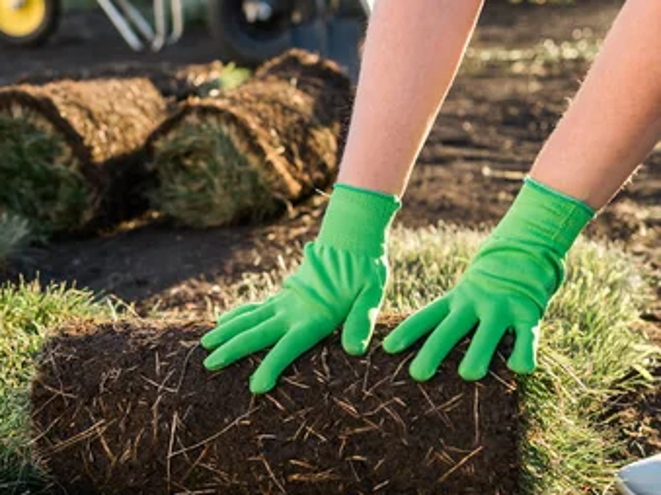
camera range to the green rubber glove at (500, 289) (meters): 1.31
the spot at pixel (371, 215) depth (meters): 1.34
distance between the spot at pixel (318, 260) and the green rubber glove at (500, 289) (meters): 0.14
measured depth of the spot at pixel (238, 355) (meters): 1.33
